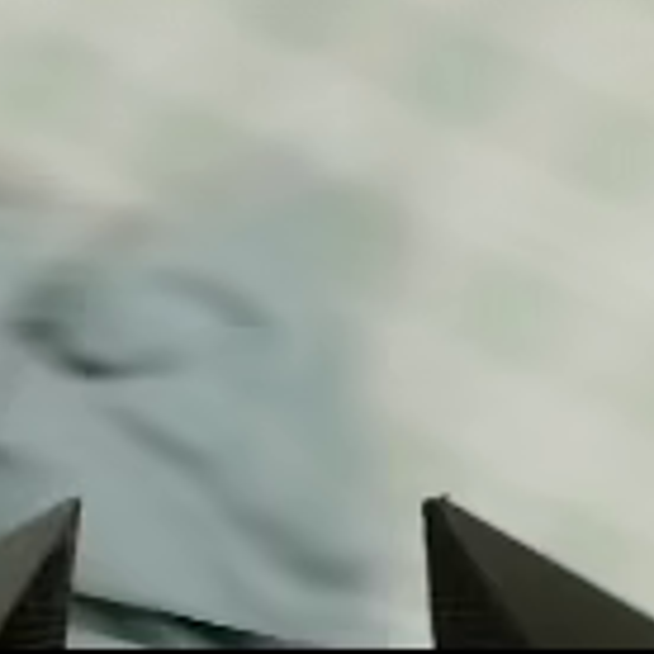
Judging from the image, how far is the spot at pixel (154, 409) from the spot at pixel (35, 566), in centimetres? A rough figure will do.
29 centimeters
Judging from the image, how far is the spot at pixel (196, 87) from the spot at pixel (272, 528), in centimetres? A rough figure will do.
19 centimeters
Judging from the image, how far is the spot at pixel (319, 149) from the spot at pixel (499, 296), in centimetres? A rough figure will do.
10 centimeters
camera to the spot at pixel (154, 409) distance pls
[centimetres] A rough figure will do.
44 centimeters
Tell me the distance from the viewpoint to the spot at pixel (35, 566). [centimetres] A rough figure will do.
16 centimeters
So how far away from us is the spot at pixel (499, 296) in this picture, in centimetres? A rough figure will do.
45 centimeters
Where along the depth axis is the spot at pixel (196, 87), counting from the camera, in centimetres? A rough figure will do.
47 centimeters
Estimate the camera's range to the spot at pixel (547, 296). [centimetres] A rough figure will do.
45 centimeters
